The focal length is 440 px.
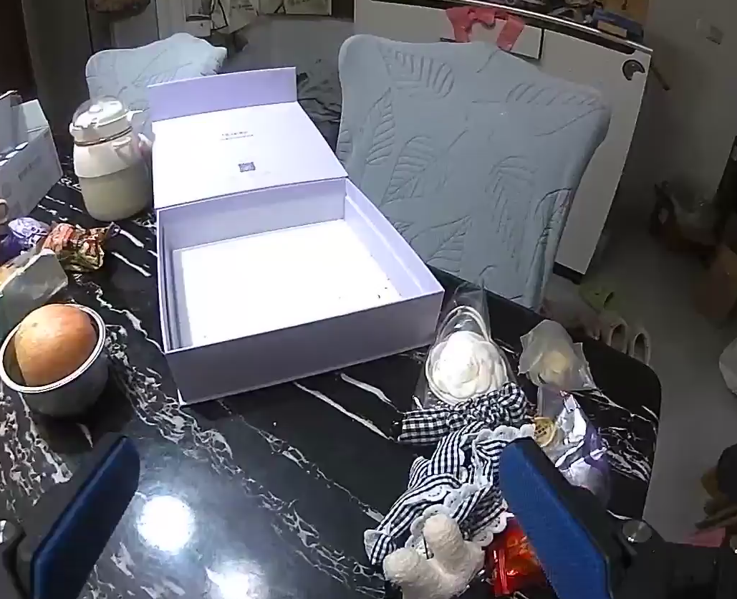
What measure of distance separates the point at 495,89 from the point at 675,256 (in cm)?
205.1

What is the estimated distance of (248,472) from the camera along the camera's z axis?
279 millimetres

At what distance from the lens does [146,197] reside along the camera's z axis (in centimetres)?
52.3

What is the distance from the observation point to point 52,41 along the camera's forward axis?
2.323m

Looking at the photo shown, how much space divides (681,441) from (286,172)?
1.454 meters

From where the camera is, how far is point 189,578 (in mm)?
214

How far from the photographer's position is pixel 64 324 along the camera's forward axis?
0.880 ft

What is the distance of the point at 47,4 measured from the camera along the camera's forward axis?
6.901 ft

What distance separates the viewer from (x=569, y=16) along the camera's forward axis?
3.933 feet

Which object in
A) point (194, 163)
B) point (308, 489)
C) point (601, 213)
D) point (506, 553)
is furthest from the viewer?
point (601, 213)

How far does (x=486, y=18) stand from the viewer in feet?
4.184

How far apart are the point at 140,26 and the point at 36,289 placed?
2.104 metres

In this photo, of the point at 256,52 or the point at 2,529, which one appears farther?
the point at 256,52

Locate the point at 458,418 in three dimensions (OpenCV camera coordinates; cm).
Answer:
(6.4, 8.2, 29.5)

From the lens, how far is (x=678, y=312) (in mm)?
1637

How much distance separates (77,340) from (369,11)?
1767 millimetres

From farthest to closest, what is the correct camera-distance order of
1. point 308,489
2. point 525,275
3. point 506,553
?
1. point 525,275
2. point 308,489
3. point 506,553

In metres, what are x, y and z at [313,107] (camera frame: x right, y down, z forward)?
(-0.257, -0.963, 2.049)

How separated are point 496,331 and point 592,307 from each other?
4.637 feet

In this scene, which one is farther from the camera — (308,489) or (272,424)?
(272,424)

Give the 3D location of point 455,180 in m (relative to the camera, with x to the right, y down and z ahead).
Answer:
(0.139, -0.185, 0.663)

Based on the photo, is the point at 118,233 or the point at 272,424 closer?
the point at 272,424

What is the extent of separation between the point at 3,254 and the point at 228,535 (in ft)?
1.627
